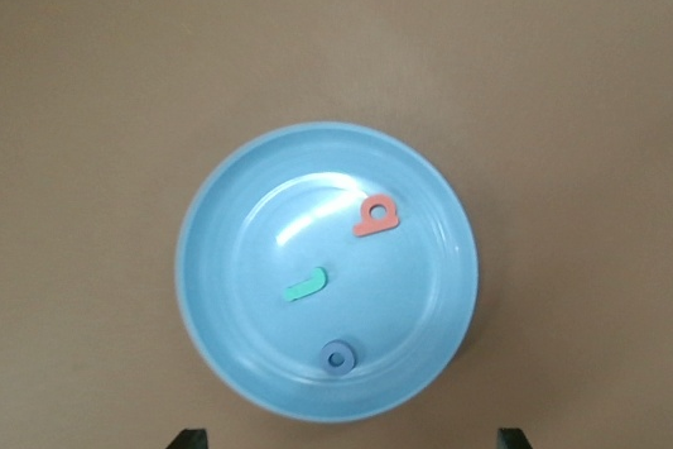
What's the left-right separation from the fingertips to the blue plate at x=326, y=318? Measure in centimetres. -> left by 3.1 cm
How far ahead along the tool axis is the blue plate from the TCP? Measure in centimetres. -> roughly 17.9 cm
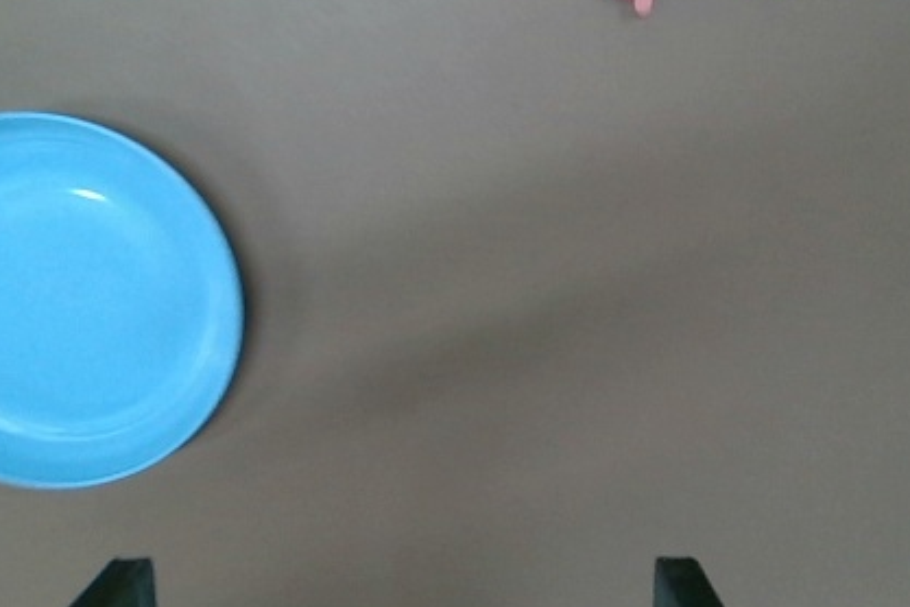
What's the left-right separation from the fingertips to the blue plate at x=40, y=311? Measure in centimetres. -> left by 21.2 cm
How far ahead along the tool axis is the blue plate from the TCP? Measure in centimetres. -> roughly 28.1 cm
